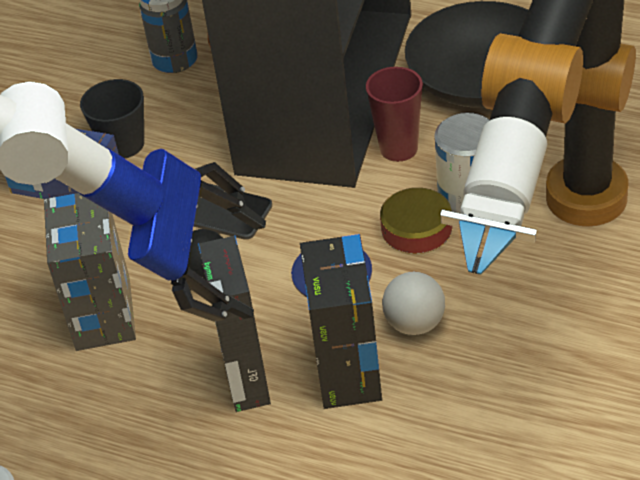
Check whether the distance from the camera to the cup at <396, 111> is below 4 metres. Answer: Yes.
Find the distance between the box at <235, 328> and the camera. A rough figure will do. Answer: 1.6 metres.
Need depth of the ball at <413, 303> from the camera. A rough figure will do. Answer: 1.7 metres.
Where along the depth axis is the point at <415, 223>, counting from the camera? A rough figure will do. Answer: 1.8 metres.
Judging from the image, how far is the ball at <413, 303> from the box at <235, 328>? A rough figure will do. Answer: 0.2 metres.
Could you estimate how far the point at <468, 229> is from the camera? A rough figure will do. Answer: 1.4 metres.
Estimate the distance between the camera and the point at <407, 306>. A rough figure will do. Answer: 1.7 metres.
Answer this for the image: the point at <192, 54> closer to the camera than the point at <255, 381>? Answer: No.
